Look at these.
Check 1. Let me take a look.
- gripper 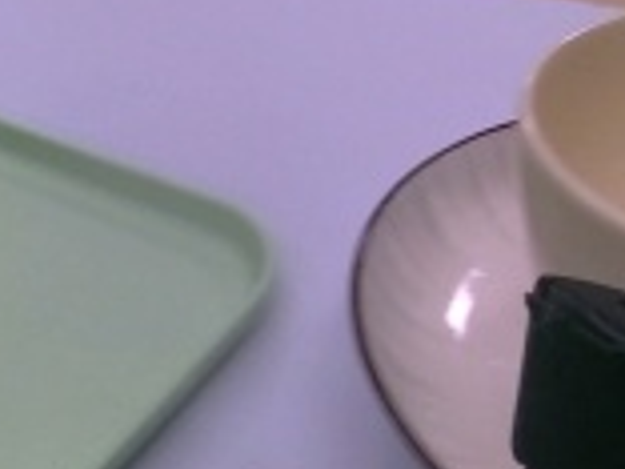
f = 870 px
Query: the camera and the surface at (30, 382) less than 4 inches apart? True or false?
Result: False
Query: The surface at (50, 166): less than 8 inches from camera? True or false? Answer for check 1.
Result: False
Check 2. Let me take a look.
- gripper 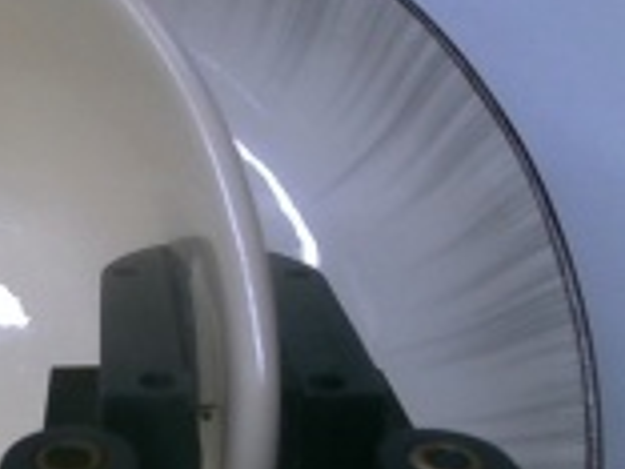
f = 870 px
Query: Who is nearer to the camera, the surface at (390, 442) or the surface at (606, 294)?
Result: The surface at (390, 442)
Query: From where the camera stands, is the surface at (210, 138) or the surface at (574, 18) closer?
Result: The surface at (210, 138)
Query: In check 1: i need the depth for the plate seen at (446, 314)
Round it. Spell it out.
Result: Ten inches
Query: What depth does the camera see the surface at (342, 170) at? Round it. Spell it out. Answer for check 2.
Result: Six inches
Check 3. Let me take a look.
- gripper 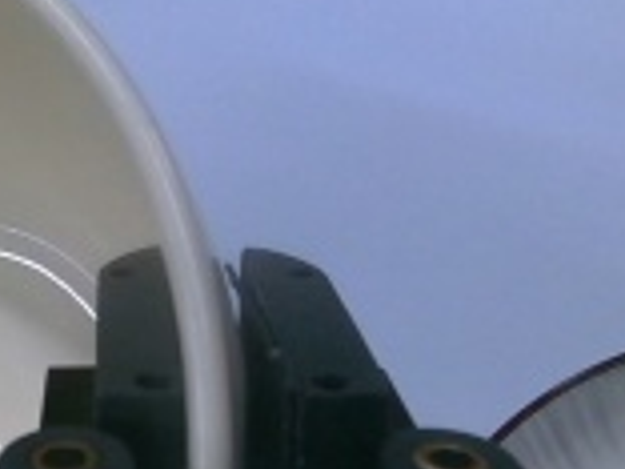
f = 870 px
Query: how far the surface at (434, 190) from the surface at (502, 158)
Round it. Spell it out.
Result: One inch
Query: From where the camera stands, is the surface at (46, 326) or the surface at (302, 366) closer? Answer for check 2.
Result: The surface at (302, 366)
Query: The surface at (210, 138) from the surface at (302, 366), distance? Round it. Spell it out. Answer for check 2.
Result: One inch
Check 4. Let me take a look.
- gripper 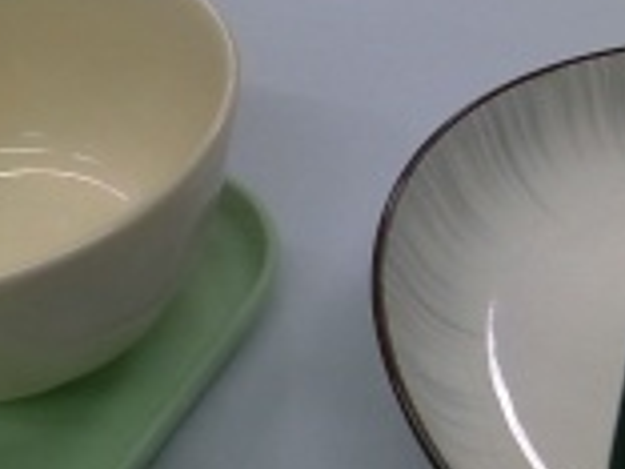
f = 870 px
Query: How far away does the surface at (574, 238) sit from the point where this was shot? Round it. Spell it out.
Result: Nine inches
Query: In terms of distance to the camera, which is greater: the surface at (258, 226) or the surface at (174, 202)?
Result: The surface at (258, 226)
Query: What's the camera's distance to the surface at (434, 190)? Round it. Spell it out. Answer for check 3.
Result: Eleven inches
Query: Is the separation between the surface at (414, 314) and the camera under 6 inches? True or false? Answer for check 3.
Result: False
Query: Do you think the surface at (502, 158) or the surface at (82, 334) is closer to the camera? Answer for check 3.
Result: The surface at (82, 334)
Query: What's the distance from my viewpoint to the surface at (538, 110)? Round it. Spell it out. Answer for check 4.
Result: Nine inches
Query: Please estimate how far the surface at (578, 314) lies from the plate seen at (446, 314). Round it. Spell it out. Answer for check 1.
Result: Six inches
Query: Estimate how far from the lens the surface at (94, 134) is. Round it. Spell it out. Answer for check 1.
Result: Thirteen inches
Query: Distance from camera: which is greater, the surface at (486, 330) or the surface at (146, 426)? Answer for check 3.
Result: The surface at (486, 330)
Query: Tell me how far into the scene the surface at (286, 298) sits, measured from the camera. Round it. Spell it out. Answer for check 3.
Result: Four inches
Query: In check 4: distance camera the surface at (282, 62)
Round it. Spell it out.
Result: Twelve inches
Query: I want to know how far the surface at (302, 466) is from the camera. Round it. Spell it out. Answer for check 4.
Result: Eight inches
